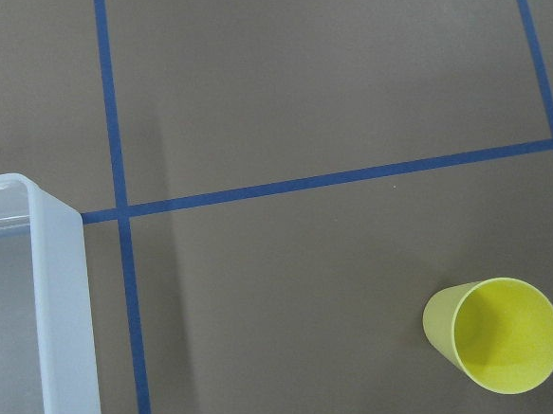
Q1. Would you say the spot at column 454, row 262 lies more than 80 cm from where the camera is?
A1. no

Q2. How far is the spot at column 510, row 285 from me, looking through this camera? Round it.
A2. 35 cm

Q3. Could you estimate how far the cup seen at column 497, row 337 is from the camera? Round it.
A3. 38 cm

